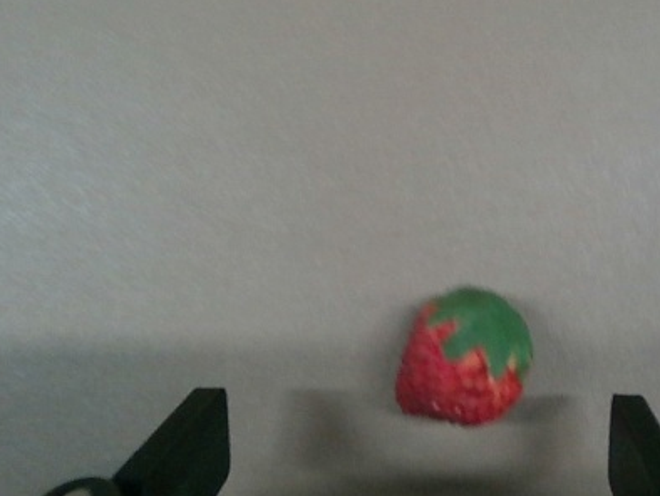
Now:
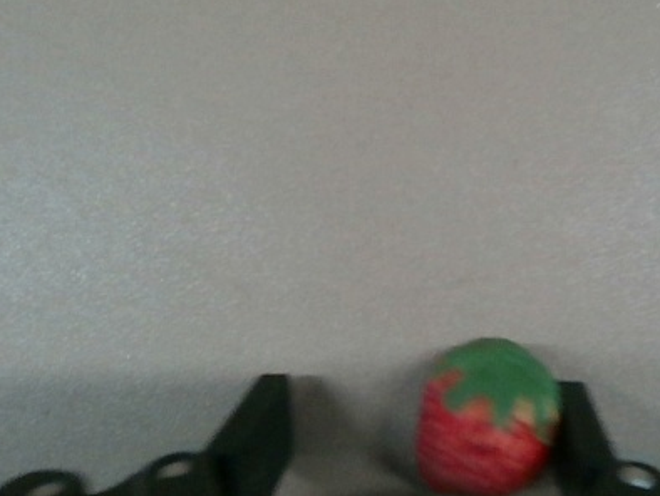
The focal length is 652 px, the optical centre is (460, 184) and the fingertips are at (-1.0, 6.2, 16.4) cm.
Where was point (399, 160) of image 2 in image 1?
[380, 114]
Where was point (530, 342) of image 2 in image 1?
[498, 287]
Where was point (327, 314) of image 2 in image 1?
[310, 251]
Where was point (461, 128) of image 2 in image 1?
[438, 88]
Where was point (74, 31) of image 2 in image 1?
out of view
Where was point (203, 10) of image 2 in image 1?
out of view
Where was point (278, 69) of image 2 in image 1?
[270, 26]
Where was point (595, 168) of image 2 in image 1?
[558, 129]
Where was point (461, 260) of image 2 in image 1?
[433, 207]
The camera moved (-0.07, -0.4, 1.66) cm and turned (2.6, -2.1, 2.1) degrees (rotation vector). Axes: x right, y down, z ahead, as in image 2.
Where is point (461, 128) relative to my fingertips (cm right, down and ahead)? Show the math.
Match in image 1: (438, 88)
Lens distortion: small
With the camera's turn undone = (438, 88) rotated by (-2.6, 2.1, -2.1) degrees = (459, 119)
Disparity in y = 119 - 128 = -9 px, too small to triangulate
Depth by eye ≈ 16.7 cm
Right of the camera = (x - centre x) * depth / focal length = (461 - 460) * 16.7 / 652 = 0.0 cm
Down from the camera = (y - centre y) * depth / focal length = (128 - 184) * 16.7 / 652 = -1.4 cm
Offset = (right, down, depth) - fingertips = (0.0, -1.4, 16.7) - (-1.0, 6.2, 16.4) = (1.0, -7.6, 0.3) cm
Between the fingers? no
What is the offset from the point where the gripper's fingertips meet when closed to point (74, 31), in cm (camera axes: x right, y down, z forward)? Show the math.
Match in image 1: out of view, so can't triangulate
Depth by eye ≈ 17.6 cm
Right of the camera ≈ -10.6 cm
Down from the camera ≈ -4.2 cm
Offset = (right, down, depth) - fingertips = (-10.6, -4.2, 17.6) - (-1.0, 6.2, 16.4) = (-9.6, -10.4, 1.2) cm
Between the fingers? no
